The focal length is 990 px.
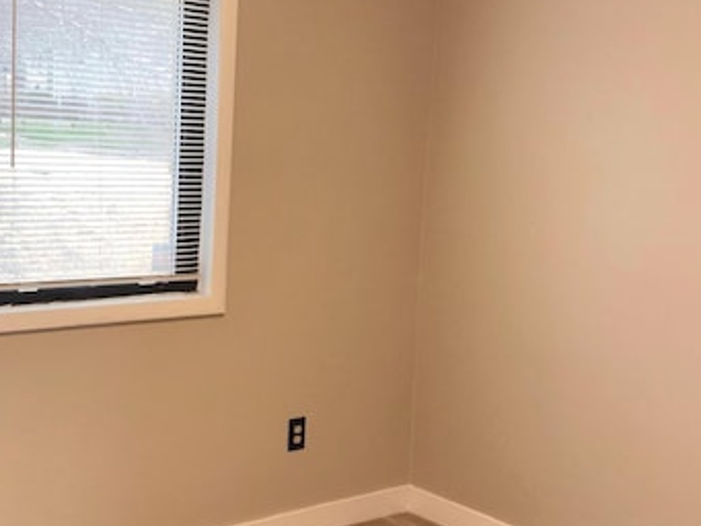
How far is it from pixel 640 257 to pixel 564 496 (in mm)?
856

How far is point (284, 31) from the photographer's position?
10.6 ft

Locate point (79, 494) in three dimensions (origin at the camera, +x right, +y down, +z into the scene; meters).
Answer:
(-0.82, 0.69, 2.94)

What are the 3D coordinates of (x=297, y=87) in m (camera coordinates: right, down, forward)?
(-0.18, -0.59, 3.28)

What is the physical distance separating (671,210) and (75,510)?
2.01 m

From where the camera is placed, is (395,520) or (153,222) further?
(395,520)

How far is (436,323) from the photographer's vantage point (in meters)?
3.76

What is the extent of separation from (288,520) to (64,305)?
1195mm

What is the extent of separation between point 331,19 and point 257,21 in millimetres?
314

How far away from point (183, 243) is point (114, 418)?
589mm

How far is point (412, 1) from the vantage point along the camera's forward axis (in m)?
3.60

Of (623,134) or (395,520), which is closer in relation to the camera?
(623,134)

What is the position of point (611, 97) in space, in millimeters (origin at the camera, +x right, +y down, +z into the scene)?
(826, -527, 3192)

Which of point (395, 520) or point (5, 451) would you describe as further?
point (395, 520)

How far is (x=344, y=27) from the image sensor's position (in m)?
3.39

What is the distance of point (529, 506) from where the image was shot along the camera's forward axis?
3.50 m

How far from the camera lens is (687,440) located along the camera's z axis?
3055 mm

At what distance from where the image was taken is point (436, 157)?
3.72m

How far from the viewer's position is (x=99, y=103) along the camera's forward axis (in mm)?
2863

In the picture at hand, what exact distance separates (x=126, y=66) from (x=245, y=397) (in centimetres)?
116

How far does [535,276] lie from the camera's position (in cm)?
343
